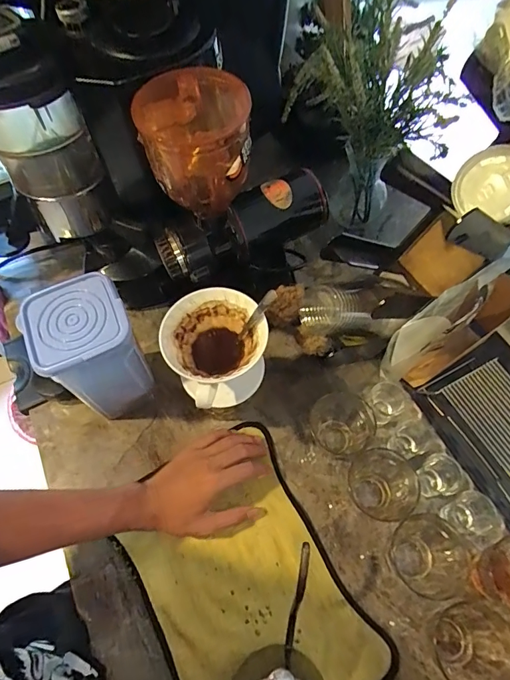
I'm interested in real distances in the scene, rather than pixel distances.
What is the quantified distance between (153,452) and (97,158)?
1.235 feet

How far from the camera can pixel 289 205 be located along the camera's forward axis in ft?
1.659

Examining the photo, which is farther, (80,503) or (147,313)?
(147,313)

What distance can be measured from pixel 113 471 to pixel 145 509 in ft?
0.460

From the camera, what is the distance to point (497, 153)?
1.572 ft

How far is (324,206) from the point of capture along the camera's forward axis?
52.1 centimetres

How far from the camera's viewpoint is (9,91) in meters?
0.368

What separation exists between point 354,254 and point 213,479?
0.317 meters

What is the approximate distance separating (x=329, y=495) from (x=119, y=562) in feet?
0.887

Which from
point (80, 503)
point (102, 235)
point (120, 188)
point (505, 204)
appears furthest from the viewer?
point (120, 188)

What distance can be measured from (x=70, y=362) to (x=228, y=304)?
0.177 meters

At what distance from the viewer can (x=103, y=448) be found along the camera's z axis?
1.872 feet

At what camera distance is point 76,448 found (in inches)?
22.41

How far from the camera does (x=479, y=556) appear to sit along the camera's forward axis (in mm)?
473

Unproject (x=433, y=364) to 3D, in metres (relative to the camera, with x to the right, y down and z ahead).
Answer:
(0.266, 0.036, 0.615)

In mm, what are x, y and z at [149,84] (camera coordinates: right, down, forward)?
(-97, -234, 378)

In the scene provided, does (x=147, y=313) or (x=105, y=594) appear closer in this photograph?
(x=105, y=594)

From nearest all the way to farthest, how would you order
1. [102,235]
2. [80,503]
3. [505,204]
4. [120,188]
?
[80,503]
[505,204]
[102,235]
[120,188]

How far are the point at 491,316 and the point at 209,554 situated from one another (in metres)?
0.477

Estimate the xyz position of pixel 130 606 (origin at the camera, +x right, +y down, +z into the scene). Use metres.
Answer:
(-0.146, 0.313, 0.485)

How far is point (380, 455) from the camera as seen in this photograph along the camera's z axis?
0.493 m

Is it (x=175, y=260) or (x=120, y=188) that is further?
(x=120, y=188)

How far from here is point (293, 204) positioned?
521 mm
